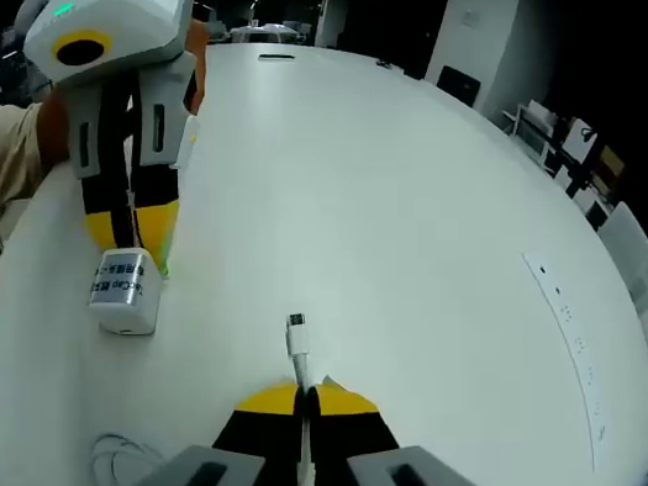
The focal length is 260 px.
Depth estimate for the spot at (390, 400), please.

Somewhere near 126 mm.

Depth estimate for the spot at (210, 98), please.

Somewhere near 379 mm.

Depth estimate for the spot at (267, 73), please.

Somewhere near 555 mm.

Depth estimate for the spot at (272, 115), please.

Somewhere near 347 mm.

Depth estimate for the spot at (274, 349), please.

Somewhere near 134 mm.

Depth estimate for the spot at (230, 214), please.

Somewhere near 197 mm.

